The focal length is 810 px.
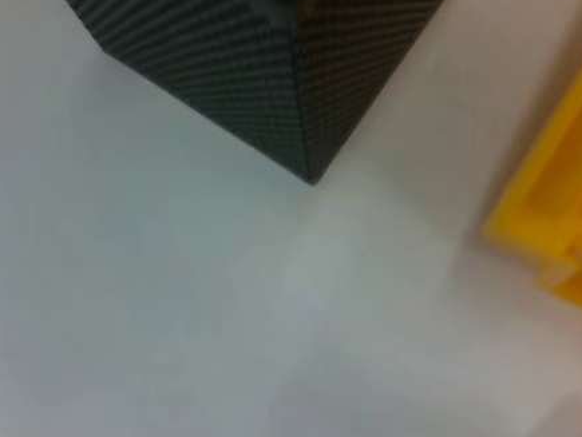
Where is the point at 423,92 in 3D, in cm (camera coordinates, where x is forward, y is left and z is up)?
(21.4, -3.5, 3.3)

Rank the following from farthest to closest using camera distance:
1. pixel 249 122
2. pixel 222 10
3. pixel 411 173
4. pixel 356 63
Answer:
pixel 411 173, pixel 249 122, pixel 356 63, pixel 222 10

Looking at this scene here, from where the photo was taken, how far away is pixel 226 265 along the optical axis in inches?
8.21

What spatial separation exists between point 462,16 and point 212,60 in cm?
8.9

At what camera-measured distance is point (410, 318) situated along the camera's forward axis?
0.20 meters

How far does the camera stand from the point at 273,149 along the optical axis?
19.6cm

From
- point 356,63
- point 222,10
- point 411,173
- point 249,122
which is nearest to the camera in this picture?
point 222,10

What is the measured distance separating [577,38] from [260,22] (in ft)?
0.42

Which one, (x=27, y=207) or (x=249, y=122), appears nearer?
(x=249, y=122)

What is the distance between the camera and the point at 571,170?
0.14 meters

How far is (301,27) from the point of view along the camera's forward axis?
0.11 metres

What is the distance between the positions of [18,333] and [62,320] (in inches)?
0.47

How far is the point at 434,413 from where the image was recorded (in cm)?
20.0

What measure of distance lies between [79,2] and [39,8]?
0.163 ft

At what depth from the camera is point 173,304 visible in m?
0.21

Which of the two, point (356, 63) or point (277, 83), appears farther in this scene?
point (356, 63)

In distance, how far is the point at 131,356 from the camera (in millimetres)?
206

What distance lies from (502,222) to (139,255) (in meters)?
0.10

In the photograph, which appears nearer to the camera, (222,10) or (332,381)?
(222,10)

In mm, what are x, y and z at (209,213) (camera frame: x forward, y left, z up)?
(211, 21, 1)

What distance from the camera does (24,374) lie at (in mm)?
206

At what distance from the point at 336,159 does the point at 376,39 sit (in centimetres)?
5.0

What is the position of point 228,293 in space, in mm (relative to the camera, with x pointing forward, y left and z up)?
(207, 16, -19)
